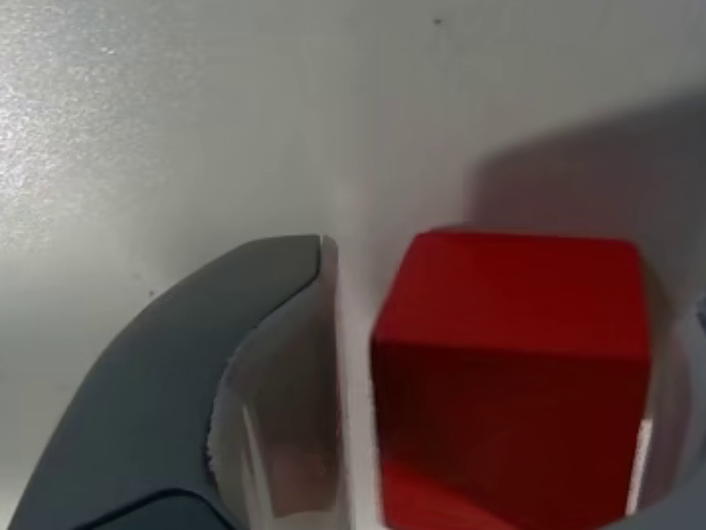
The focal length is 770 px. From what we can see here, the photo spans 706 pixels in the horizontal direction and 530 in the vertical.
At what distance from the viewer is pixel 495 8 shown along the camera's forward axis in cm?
12.5

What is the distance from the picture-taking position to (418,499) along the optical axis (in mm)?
117

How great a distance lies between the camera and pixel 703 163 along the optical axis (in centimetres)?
12.7

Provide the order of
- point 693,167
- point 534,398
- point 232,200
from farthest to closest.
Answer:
point 232,200
point 693,167
point 534,398

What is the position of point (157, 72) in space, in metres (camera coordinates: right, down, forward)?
(-0.037, -0.036, 0.147)

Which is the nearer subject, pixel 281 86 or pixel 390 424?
pixel 390 424

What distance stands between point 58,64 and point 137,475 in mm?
104

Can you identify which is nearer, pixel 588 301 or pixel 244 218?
pixel 588 301

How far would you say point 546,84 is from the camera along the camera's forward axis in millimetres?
128

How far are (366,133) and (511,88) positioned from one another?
0.088 ft

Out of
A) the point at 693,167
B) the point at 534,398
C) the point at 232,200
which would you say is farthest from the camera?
the point at 232,200

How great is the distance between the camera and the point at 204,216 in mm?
160

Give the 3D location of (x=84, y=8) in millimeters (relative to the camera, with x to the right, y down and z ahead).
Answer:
(-50, -47, 144)

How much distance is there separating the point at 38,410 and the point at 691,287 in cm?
16.1

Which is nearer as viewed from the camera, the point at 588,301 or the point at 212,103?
the point at 588,301

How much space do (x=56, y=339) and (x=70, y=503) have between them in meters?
0.12

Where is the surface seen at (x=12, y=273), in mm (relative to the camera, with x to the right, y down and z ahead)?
(-81, 2, 181)

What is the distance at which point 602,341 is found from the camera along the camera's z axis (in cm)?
10.5

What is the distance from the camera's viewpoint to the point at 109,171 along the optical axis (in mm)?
161

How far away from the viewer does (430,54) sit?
0.13 m

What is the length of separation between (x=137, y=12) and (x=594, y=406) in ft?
0.34

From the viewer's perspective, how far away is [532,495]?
11.1 centimetres

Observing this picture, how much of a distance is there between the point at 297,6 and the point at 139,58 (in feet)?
0.11
